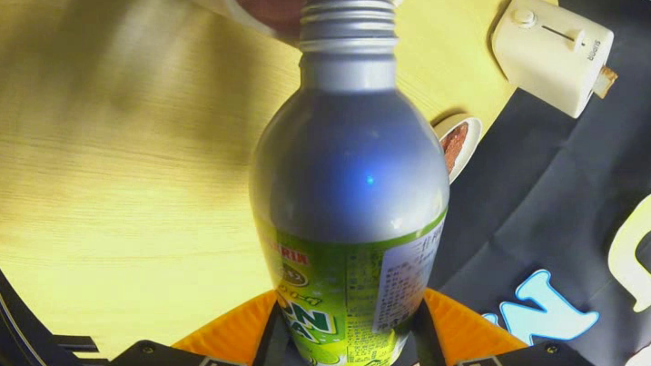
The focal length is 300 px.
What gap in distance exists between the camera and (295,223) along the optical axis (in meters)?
0.076

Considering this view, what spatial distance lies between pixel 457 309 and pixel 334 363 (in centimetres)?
6.6

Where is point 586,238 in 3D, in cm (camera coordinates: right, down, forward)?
(60.6, 15.9, 48.3)

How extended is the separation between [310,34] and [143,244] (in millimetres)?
282

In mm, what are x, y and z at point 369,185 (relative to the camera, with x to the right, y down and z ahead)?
(10, 1, 70)

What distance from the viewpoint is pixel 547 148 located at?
21.99 inches

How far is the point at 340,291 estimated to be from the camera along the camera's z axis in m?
0.086

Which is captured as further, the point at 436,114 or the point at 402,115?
the point at 436,114

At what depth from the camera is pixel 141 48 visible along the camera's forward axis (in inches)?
5.90

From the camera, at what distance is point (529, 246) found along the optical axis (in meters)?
0.577

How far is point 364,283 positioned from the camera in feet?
0.276

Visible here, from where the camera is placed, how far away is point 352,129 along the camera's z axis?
71mm

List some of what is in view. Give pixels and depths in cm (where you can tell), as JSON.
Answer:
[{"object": "round yellow wooden table", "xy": [107, 134], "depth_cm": 17.4}, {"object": "black cloth wall", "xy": [606, 143]}, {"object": "silver bottle", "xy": [348, 171], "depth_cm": 7.0}, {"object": "cream toaster", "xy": [552, 53], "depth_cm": 25.7}, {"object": "small round coaster", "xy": [459, 143], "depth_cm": 49.5}]

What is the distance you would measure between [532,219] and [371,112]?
706 millimetres

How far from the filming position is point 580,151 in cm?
50.4

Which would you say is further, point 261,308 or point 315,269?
point 261,308

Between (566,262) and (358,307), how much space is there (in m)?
0.718
